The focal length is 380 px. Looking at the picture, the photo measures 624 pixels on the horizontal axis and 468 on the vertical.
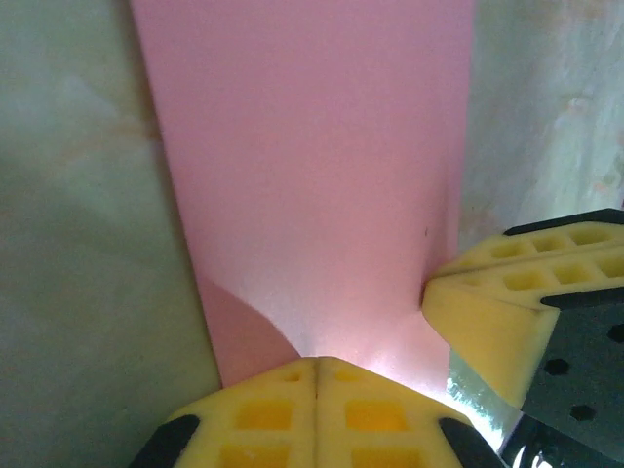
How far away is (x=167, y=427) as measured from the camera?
0.061m

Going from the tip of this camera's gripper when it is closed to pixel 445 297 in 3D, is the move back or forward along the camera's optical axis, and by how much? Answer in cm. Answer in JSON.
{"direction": "forward", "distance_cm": 2.5}

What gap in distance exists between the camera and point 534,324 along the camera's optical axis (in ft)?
0.315

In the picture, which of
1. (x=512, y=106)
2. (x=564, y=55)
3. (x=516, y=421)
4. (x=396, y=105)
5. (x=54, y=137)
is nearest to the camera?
(x=54, y=137)

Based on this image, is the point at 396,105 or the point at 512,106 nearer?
the point at 396,105

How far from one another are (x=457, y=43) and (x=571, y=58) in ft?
0.404

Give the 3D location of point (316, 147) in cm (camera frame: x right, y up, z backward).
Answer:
(0.1, 1.8, -7.8)

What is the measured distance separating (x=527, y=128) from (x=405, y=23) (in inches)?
4.19

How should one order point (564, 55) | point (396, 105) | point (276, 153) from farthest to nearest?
point (564, 55) → point (396, 105) → point (276, 153)

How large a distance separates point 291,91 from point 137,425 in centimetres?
6.4

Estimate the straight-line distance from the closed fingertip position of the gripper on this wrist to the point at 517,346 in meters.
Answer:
0.054

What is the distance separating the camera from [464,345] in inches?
4.61

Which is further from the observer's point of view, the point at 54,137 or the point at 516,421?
the point at 516,421

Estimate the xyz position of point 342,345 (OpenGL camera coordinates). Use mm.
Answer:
(8, -30, -103)

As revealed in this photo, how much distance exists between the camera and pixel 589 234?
0.122m

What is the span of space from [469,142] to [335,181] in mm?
67

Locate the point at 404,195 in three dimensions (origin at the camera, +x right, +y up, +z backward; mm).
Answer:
(26, 11, -106)

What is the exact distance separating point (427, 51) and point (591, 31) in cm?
16.7

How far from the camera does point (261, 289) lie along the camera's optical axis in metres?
0.077

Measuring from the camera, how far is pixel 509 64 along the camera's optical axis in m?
0.137

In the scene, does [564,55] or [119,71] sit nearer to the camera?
[119,71]

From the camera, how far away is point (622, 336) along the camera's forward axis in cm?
9.3

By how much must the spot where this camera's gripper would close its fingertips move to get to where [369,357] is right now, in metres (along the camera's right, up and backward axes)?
(0.016, -0.007, -0.019)

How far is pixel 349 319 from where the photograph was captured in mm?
102

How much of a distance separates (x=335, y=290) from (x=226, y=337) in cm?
3.1

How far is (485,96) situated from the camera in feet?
0.422

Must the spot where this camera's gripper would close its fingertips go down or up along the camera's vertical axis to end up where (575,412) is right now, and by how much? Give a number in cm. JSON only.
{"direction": "down", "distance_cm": 2.0}
